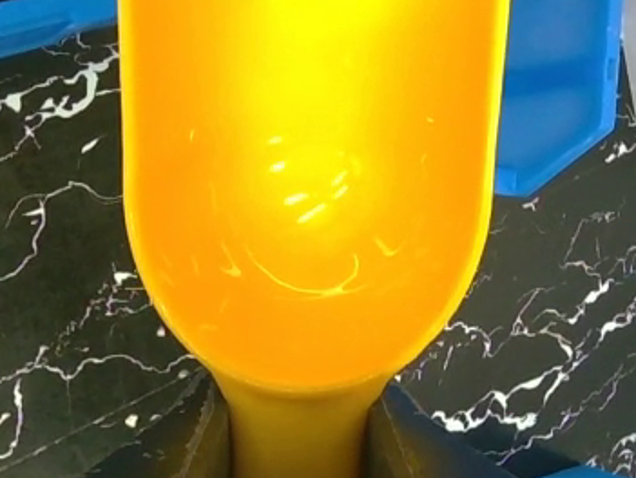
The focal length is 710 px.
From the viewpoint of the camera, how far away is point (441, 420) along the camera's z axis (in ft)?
1.571

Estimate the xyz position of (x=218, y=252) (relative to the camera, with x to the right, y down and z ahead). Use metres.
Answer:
(-0.017, 0.002, 0.123)

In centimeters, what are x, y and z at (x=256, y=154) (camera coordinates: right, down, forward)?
(-1.1, -1.5, 12.8)

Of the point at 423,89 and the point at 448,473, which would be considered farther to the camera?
the point at 423,89

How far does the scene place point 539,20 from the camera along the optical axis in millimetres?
415

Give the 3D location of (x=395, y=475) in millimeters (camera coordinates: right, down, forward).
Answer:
(9, 29, 85)

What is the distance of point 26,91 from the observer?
0.334 m

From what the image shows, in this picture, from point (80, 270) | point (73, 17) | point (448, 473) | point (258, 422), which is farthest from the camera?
point (80, 270)

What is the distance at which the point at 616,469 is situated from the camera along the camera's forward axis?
58.3 centimetres

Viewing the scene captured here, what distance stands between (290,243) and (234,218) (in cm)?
1.1

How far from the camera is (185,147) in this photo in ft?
0.412

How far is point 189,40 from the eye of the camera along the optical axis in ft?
0.417

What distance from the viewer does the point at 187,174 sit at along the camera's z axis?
0.410ft

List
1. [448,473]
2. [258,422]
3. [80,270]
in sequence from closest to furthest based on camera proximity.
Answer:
[448,473]
[258,422]
[80,270]

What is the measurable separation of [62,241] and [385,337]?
0.883 feet

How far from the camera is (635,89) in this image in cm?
56.2

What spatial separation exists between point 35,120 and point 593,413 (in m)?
0.464

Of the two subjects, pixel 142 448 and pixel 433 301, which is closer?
pixel 142 448

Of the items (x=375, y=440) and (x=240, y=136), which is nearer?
(x=375, y=440)

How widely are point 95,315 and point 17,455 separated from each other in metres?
0.077

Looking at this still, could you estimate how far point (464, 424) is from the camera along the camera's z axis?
49.0 cm
